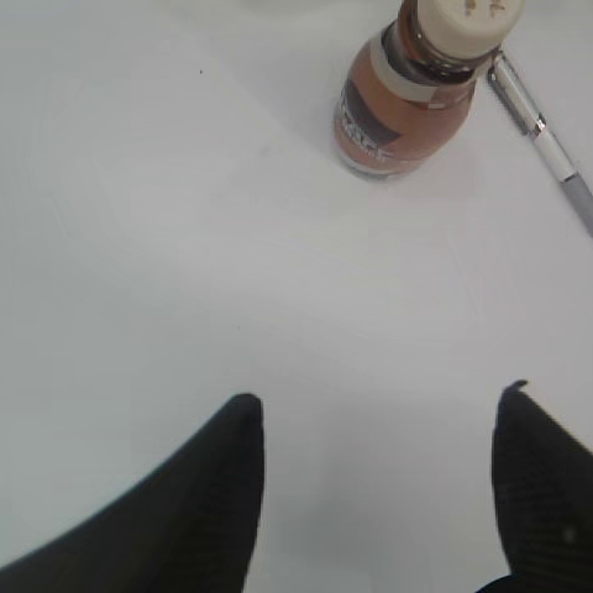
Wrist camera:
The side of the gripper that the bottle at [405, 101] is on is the right.
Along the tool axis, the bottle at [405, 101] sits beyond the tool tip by 6 inches.
